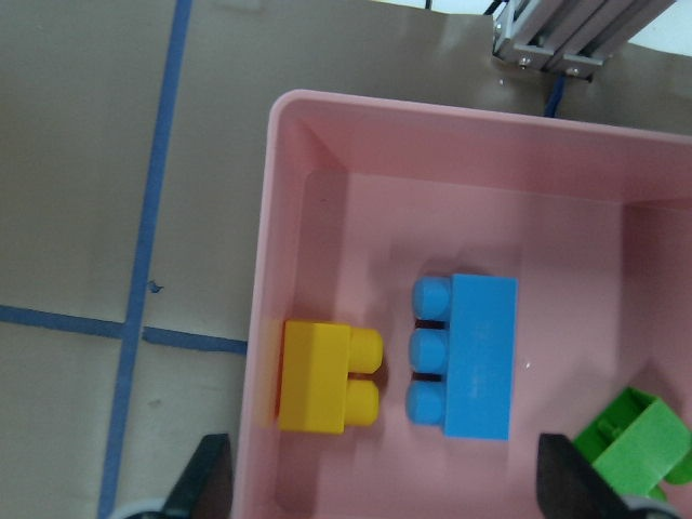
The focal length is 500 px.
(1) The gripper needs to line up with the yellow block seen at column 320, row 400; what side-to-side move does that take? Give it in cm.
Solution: 3 cm to the left
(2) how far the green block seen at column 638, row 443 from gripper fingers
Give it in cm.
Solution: around 21 cm
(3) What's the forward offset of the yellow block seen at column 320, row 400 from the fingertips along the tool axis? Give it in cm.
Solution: around 12 cm
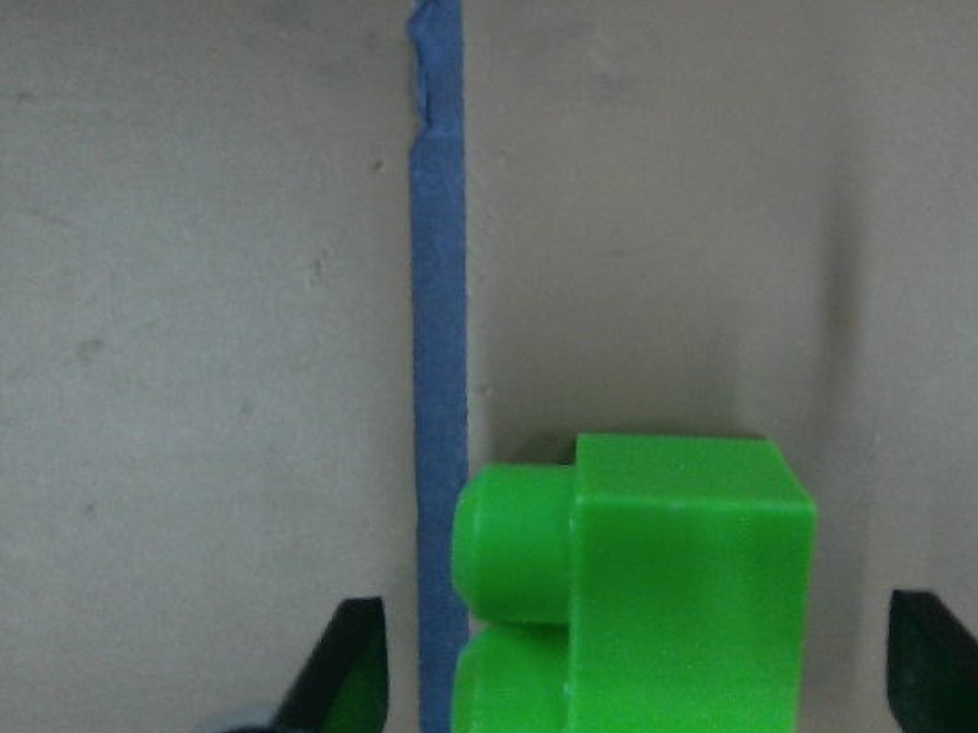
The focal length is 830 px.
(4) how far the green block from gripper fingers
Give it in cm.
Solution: around 4 cm
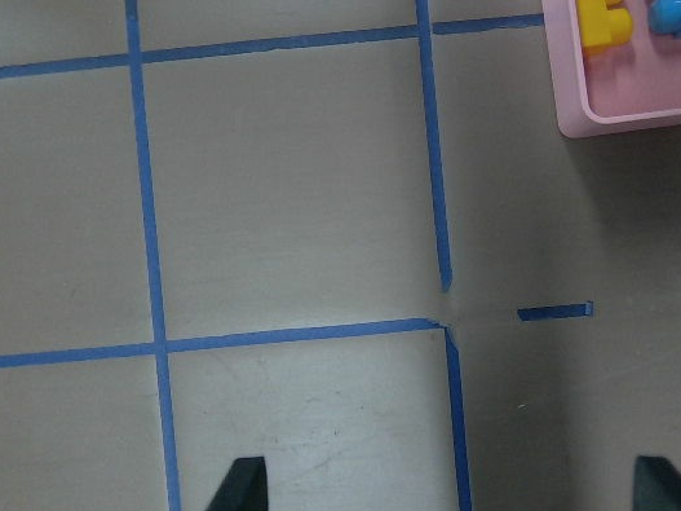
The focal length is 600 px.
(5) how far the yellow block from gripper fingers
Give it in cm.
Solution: around 39 cm
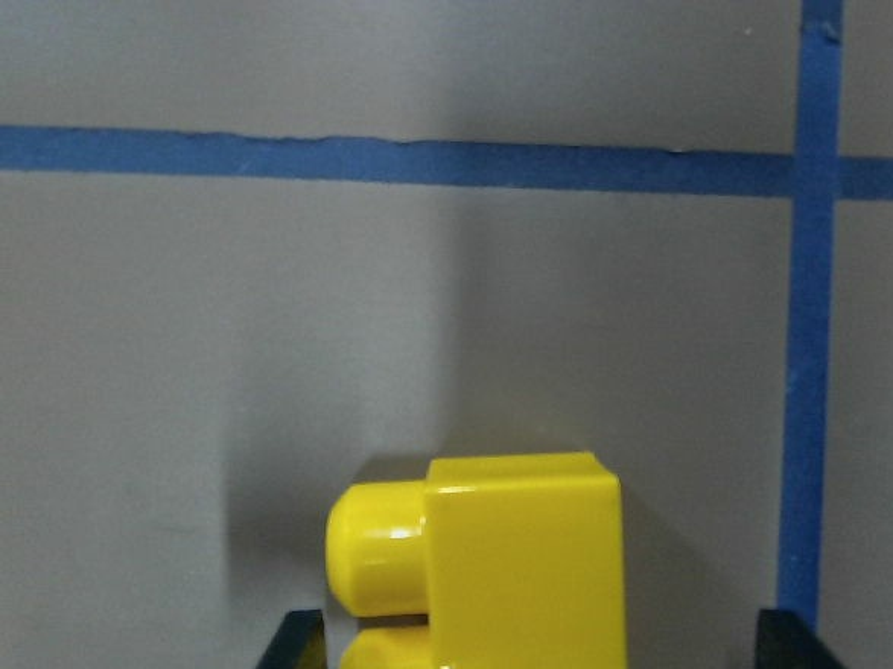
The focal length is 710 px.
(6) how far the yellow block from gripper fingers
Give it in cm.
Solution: around 4 cm
